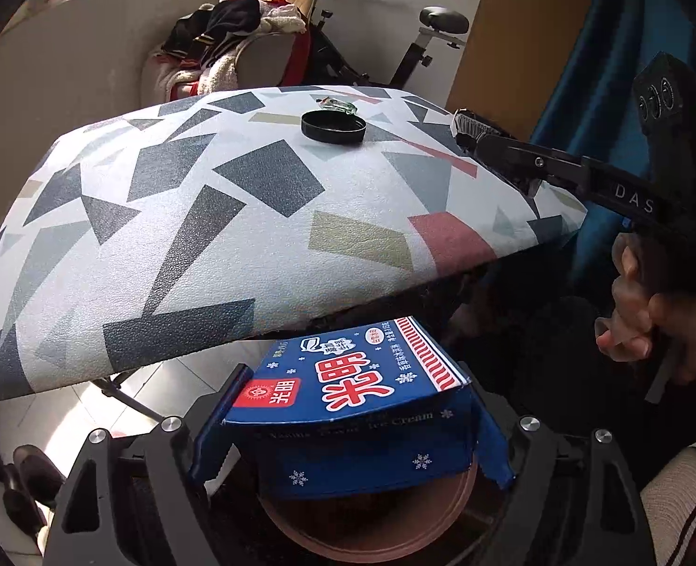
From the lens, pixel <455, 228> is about 27.6 cm away.
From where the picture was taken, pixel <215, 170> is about 27.8 cm away.
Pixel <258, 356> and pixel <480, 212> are 58.3 cm apart.
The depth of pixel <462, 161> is 39.2 cm.
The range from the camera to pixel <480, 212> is 30.5 cm.
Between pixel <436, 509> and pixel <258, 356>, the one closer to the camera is pixel <436, 509>.
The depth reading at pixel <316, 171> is 30.0 cm.
